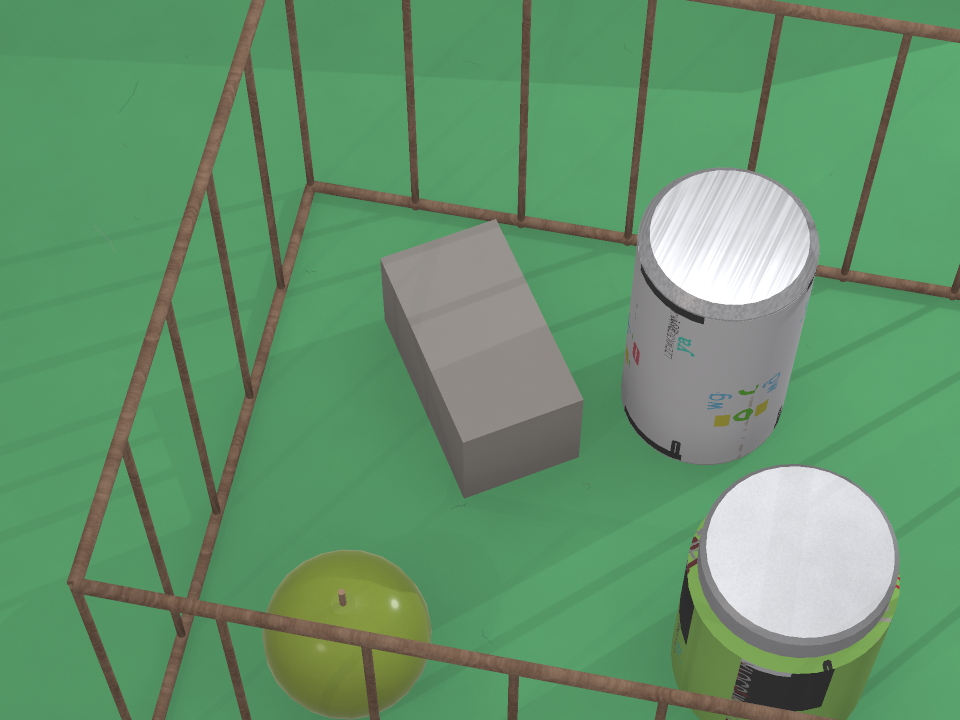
Is the block at 481,358 less than 52cm out from the lens? Return a boolean.
Answer: False
Length of the straight line joining the spot at 784,303 and the jar at 787,593 (centimetres)?
Answer: About 10.7cm, straight-line.
In this picture, how far from the camera is the spot at 455,132 (centimetres)?
Answer: Roughly 98.2cm from the viewpoint.
Compare the depth of the spot at 821,316 and the can at 716,313; which is closer to the camera?
Answer: It looks like the can at 716,313 is nearer.
Depth-wise, which is further back, the spot at 222,332 or the jar at 787,593?
Answer: The spot at 222,332 is the farther one.
From where this photo was taken, how far away is the spot at 939,445 (centimetres)?
Answer: Maybe 90.6cm.
